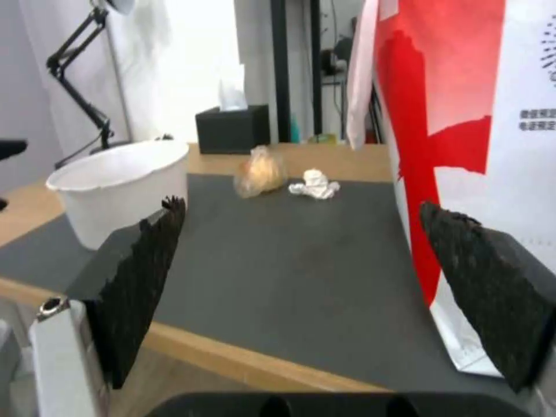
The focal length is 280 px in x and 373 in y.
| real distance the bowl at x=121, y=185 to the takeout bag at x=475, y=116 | 435 mm |
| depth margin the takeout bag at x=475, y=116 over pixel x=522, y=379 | 131 mm |
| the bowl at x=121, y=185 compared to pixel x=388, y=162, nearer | The bowl at x=121, y=185 |
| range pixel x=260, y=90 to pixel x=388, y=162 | 566 mm |
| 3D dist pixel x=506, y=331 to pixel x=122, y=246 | 115 mm |
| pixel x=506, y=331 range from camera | 80 mm |
